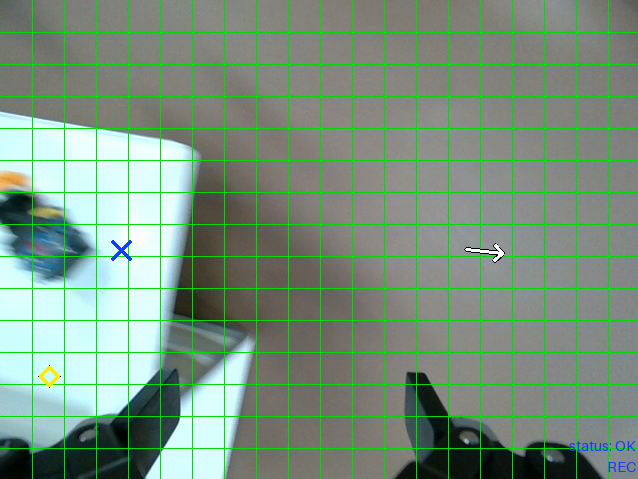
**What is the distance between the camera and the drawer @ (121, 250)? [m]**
About 0.29 m from the camera.

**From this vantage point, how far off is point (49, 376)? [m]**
0.31 m.

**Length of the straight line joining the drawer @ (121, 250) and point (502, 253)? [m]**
Approximately 0.39 m.

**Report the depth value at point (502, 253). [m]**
Roughly 0.44 m from the viewpoint.

